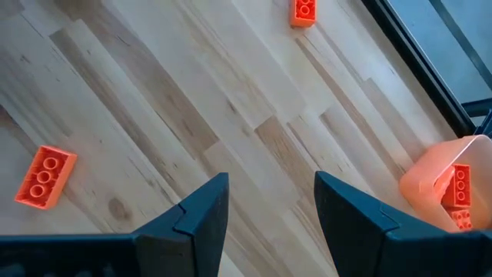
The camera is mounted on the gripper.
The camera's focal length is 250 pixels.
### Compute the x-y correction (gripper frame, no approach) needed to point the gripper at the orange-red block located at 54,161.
24 centimeters left and 7 centimeters down

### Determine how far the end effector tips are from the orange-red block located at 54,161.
30 centimeters

